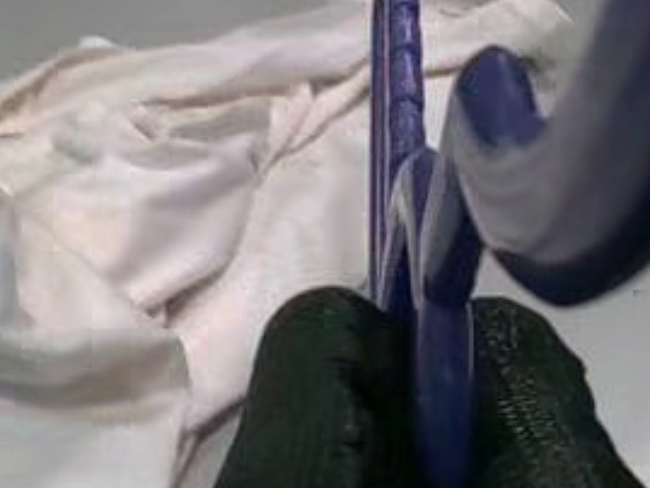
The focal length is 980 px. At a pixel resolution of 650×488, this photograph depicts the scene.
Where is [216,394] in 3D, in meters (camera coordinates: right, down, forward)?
(-0.028, 0.038, 0.245)

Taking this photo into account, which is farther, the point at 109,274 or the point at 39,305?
the point at 109,274

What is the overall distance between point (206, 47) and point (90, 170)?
15.7cm

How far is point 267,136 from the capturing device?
34.4 centimetres

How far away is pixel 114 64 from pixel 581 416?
0.402 meters

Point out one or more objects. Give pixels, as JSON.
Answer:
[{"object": "purple hanger", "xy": [392, 80]}]

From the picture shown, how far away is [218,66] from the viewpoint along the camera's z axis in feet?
1.377

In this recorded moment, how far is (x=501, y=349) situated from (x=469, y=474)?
0.035 feet

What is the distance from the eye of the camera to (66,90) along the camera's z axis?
1.405 feet

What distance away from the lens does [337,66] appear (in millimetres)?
420

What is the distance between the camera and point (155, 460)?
218mm

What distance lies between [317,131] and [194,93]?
0.188 ft

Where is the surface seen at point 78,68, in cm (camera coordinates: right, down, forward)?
(-11.2, -7.9, 44.3)

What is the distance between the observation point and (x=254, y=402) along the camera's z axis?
73 mm

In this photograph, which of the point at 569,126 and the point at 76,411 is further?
the point at 76,411

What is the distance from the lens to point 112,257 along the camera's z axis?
270mm

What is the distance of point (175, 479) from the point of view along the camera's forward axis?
222 mm

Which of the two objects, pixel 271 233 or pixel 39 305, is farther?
pixel 271 233
